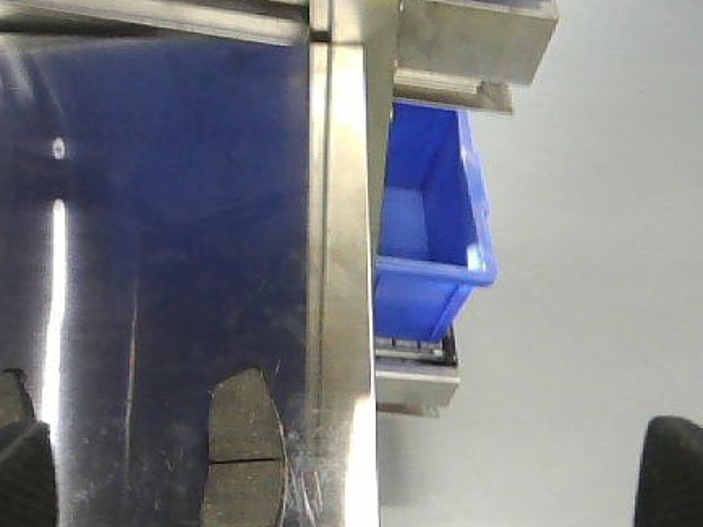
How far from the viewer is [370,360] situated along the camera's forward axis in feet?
1.336

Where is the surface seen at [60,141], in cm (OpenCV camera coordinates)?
(-18.0, -7.5, 49.8)

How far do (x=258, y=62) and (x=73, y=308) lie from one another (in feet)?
0.766

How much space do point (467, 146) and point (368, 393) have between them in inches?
31.32

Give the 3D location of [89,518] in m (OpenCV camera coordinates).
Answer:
(-0.114, 0.111, 0.347)

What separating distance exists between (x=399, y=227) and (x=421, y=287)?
19.0 centimetres

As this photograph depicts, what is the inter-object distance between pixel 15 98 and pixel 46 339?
0.198 meters

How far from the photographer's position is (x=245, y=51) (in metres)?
0.570

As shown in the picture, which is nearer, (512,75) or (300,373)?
(300,373)

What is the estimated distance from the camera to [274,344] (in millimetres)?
410

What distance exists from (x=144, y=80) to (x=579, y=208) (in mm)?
1215

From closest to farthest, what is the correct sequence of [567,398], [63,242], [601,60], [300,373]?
[300,373] → [63,242] → [567,398] → [601,60]

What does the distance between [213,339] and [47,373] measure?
81 millimetres

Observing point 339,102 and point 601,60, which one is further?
point 601,60

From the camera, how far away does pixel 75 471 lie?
0.361 m

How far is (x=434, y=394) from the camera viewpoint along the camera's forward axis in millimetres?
1243

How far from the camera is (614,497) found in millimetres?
1214

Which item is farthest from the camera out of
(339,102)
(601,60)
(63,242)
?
(601,60)

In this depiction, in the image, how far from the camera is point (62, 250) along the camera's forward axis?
44.1 cm

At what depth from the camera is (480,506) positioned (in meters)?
1.193

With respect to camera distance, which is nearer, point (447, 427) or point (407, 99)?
point (407, 99)

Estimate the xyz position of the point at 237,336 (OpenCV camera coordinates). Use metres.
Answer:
(-0.059, 0.038, 0.412)

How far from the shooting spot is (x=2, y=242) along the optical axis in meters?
0.443
